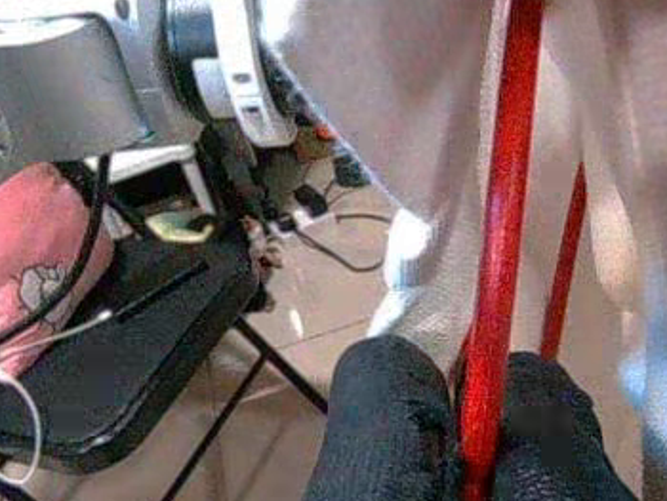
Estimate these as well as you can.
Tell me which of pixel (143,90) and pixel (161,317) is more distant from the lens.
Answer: Pixel (161,317).
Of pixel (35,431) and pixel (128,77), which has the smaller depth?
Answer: Pixel (128,77).
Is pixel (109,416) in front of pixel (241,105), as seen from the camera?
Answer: No.
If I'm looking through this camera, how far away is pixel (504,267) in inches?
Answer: 2.8 inches.
